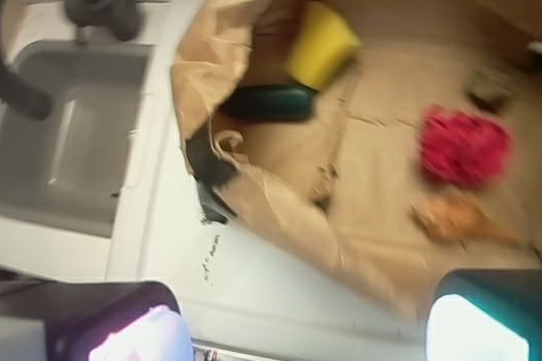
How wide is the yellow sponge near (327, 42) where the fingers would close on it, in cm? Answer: 3.9
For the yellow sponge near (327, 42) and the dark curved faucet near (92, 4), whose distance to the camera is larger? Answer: dark curved faucet
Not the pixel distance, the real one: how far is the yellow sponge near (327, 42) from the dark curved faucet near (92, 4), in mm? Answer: 215
